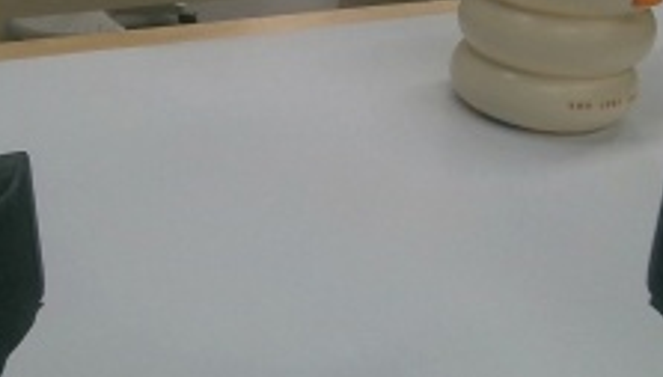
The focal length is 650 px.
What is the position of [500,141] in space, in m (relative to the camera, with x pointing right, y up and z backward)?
(0.087, 0.025, -0.343)

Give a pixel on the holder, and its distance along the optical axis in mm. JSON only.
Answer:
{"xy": [554, 25], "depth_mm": 321}

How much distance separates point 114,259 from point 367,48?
0.266m

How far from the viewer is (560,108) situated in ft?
1.110

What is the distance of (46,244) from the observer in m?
0.240

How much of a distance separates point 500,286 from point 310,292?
0.070m

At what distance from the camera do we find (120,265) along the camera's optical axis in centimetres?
23.5

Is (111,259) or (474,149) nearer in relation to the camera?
(111,259)

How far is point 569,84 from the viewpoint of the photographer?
334 mm

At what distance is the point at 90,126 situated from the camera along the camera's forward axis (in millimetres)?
321

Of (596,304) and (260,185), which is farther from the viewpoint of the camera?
(260,185)

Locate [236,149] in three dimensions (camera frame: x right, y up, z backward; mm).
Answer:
(-47, 19, -314)

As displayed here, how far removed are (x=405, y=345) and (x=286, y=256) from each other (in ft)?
0.190

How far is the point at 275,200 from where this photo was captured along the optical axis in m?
0.280

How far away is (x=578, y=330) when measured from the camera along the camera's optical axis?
0.748ft

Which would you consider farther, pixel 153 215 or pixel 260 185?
pixel 260 185

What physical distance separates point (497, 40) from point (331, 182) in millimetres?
120

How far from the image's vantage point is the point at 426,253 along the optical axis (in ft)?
0.844
